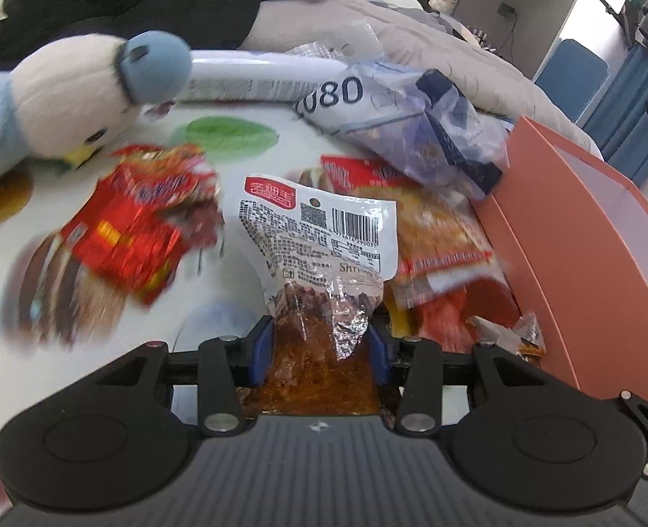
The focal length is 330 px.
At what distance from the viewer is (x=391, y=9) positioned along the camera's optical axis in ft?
2.80

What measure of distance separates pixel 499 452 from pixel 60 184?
31.9 centimetres

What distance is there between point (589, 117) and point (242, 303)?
101.93 inches

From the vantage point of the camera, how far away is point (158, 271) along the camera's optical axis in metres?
0.19

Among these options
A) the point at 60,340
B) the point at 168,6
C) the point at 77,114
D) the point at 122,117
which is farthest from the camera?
the point at 168,6

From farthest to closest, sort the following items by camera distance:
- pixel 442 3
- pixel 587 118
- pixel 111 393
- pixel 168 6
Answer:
pixel 587 118, pixel 442 3, pixel 168 6, pixel 111 393

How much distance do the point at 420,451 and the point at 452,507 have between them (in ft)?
0.05

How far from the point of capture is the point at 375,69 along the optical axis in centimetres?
29.7

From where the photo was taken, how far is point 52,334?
0.15m

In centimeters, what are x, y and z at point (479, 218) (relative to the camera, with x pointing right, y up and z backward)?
(17.2, 4.8, -33.9)

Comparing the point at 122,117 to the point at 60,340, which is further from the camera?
the point at 122,117

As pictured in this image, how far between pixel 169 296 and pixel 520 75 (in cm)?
112.3

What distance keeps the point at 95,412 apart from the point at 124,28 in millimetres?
440

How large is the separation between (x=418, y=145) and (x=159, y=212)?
0.755 feet

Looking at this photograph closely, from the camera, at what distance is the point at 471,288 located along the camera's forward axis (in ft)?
0.88

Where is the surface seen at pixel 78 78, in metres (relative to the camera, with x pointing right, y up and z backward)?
(-0.177, 0.130, -0.162)

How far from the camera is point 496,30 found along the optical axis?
1470 millimetres

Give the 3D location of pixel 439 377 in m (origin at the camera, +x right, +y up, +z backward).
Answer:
(0.030, -0.030, -0.080)

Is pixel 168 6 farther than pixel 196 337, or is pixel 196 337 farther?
pixel 168 6

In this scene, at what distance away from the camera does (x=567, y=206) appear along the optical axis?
0.721 ft

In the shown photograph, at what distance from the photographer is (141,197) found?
0.21 metres

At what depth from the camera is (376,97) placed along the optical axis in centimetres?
29.7

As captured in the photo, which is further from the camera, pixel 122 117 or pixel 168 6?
pixel 168 6
